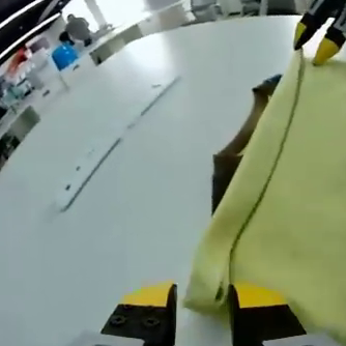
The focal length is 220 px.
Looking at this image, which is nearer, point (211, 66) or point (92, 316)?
point (92, 316)

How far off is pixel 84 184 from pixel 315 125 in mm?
287

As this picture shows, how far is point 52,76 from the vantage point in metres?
1.827

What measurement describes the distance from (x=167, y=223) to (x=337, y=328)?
157mm

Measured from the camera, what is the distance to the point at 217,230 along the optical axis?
0.145 metres

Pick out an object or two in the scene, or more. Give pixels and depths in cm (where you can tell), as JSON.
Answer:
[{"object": "brown sheet", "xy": [240, 144]}, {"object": "yellow garment", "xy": [341, 185], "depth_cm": 13.5}]

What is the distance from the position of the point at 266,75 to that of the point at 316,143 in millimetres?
159

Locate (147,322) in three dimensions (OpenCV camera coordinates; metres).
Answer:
(-0.012, 0.058, 0.072)

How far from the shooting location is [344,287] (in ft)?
0.303

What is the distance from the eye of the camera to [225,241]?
144 millimetres

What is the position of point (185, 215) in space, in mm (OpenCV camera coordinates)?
(11, 36, 185)

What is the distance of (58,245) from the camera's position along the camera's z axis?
230 mm

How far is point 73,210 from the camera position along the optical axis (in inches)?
10.20

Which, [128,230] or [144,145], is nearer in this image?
[128,230]

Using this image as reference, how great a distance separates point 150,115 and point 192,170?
5.76 inches

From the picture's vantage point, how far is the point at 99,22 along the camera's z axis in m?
4.212

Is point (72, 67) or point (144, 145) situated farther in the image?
point (72, 67)

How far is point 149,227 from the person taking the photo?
193 millimetres
